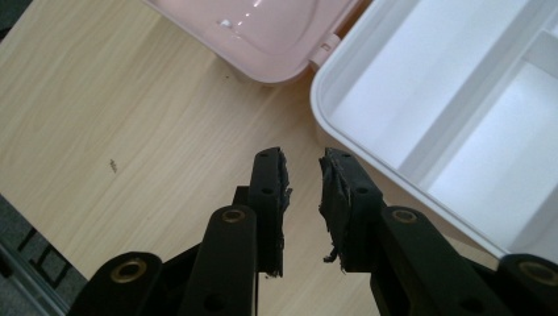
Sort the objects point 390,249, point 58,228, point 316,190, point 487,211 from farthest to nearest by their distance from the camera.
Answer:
point 58,228 → point 316,190 → point 487,211 → point 390,249

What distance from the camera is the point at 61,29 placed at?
337 millimetres

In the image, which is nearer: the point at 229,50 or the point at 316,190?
the point at 229,50

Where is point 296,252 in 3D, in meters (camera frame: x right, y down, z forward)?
(0.017, 0.092, 0.280)

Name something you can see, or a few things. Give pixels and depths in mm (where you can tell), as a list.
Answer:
- box [423,138]: 171 mm
- lid [263,32]

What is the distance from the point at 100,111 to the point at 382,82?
30.2cm

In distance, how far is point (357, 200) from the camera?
0.076m

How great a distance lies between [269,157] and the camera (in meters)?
0.103

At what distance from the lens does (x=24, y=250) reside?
1.011 metres

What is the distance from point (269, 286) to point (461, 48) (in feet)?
0.825

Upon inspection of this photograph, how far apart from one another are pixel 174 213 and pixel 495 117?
283mm

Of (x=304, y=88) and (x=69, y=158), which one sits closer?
(x=304, y=88)

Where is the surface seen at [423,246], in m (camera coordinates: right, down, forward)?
(0.031, 0.019, 0.061)

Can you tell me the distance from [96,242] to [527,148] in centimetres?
38.2

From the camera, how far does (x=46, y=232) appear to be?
316 mm

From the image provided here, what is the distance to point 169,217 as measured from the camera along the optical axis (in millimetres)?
299

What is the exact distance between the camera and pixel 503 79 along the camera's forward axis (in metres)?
0.168

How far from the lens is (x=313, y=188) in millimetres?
283
